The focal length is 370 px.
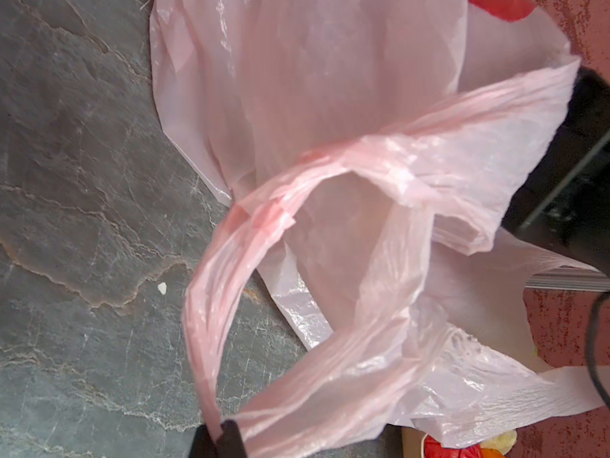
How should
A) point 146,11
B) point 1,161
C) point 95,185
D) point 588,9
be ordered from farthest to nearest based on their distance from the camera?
1. point 588,9
2. point 146,11
3. point 95,185
4. point 1,161

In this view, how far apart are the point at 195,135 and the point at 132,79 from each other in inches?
1.78

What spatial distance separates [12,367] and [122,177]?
0.097 meters

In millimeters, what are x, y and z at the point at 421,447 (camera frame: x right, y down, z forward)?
(97, 180, 362)

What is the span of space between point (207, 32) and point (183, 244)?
112 millimetres

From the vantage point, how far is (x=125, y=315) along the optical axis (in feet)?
0.590

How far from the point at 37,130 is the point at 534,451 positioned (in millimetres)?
968

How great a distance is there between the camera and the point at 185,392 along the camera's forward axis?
0.689 feet

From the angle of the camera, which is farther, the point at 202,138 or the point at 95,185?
the point at 202,138

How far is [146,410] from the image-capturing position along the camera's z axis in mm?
189

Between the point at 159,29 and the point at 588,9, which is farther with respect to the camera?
the point at 588,9

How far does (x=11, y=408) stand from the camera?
13.5 centimetres

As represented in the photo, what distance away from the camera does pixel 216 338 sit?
0.306 ft

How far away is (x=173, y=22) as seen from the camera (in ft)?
0.647

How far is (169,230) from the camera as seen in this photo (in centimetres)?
20.4

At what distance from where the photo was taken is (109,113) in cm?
17.5

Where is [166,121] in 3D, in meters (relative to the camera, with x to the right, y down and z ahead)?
(-0.080, -0.058, 0.202)

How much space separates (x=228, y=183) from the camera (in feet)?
0.763

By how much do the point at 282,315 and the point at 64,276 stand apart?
16.4cm

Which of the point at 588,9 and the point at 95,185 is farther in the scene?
the point at 588,9

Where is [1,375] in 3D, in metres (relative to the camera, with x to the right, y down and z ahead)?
(-0.127, 0.058, 0.132)

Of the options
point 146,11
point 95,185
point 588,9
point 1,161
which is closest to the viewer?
point 1,161

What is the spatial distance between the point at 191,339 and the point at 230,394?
167 millimetres
